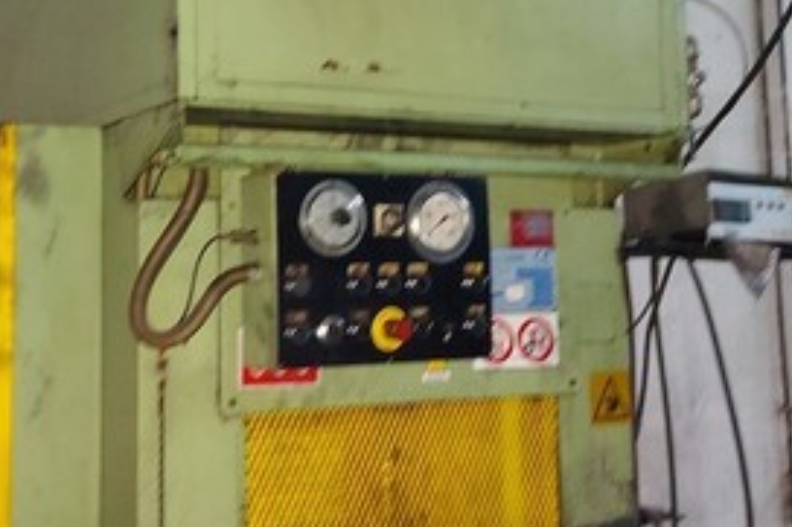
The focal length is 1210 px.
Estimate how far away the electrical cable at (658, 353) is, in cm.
212.2
